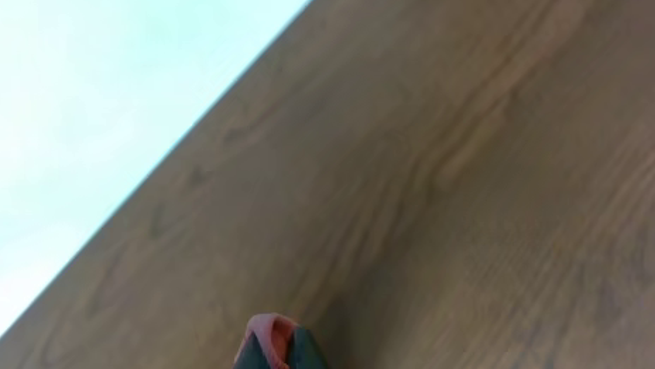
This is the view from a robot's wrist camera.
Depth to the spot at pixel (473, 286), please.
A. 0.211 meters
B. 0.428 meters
B.
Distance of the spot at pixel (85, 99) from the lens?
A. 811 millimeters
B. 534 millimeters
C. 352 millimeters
B.
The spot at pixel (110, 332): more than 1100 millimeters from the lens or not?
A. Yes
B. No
B.
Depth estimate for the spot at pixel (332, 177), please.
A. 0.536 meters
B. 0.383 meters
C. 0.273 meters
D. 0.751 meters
A.
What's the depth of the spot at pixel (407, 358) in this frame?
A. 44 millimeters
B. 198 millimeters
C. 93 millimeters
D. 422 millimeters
D.
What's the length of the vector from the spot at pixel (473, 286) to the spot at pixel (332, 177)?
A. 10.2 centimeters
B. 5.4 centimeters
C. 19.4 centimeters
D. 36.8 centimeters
C.
